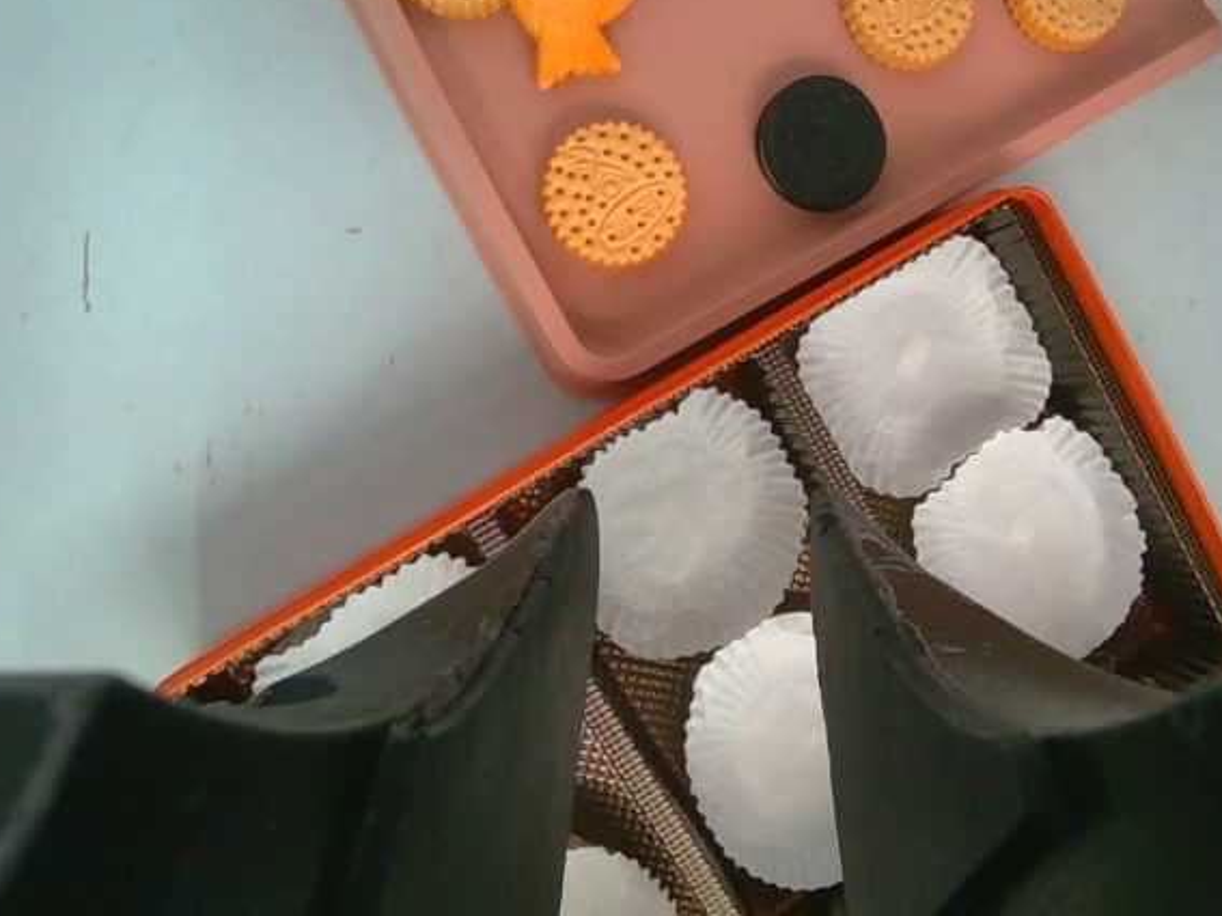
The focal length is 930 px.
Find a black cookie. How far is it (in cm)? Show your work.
Pixel: (817, 123)
Opposite edges: (822, 76), (822, 210)
Span in the image = 210 - 76 = 134 px
Real span ~ 4.6 cm
Distance = focal length * real span / span in the image = 930 * 4.6 / 134 = 31.9 cm
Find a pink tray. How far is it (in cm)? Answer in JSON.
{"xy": [729, 26], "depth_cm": 32.5}
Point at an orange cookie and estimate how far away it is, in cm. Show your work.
Pixel: (615, 184)
Opposite edges: (615, 121), (615, 266)
Span in the image = 266 - 121 = 145 px
Real span ~ 4.7 cm
Distance = focal length * real span / span in the image = 930 * 4.7 / 145 = 30.1 cm
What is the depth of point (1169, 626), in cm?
36.2
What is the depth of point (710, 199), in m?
0.322
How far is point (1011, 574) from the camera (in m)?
0.362
